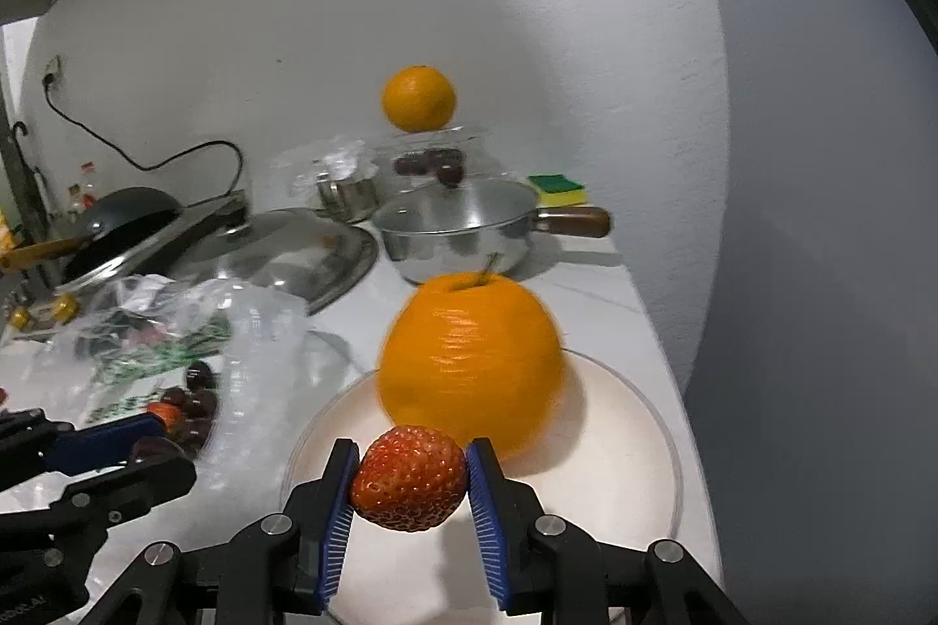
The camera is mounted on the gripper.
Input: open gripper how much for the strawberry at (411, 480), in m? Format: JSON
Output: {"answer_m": 0.030}
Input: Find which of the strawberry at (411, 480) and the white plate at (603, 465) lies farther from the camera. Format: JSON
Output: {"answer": "white plate"}
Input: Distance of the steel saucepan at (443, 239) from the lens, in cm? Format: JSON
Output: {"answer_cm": 32.7}
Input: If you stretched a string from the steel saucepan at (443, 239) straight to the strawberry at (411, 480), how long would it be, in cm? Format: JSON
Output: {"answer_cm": 25.9}
